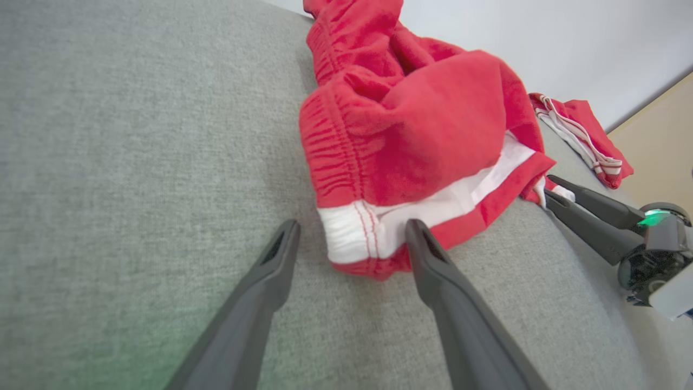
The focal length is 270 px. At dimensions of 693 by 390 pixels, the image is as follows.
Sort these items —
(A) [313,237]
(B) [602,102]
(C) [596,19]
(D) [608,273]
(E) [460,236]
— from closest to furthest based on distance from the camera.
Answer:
(A) [313,237] → (E) [460,236] → (D) [608,273] → (C) [596,19] → (B) [602,102]

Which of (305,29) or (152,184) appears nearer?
(152,184)

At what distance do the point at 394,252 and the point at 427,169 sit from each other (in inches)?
1.24

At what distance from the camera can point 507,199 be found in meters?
0.17

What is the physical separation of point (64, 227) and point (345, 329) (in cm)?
9.6

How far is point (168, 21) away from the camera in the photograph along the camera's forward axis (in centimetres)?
15.4

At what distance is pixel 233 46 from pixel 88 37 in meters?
0.07

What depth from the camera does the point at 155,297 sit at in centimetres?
7.8

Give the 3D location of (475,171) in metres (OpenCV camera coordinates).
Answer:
(0.056, -0.015, 0.114)

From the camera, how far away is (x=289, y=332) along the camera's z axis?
89 mm

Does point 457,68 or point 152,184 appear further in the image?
point 457,68

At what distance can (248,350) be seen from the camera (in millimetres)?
64

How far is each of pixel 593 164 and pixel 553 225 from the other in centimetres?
25.6

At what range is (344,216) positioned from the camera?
8.7cm

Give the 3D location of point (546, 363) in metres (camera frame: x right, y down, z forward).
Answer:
(0.106, 0.083, 0.134)

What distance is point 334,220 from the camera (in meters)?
0.09

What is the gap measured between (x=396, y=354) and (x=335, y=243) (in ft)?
0.17

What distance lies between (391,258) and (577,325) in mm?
157

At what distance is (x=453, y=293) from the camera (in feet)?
0.23

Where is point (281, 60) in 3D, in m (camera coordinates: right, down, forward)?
(-0.043, -0.097, 0.174)

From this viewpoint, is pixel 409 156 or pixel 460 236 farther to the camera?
pixel 460 236

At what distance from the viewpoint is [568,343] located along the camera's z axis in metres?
0.15

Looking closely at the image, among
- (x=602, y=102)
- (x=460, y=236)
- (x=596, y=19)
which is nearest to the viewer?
(x=460, y=236)
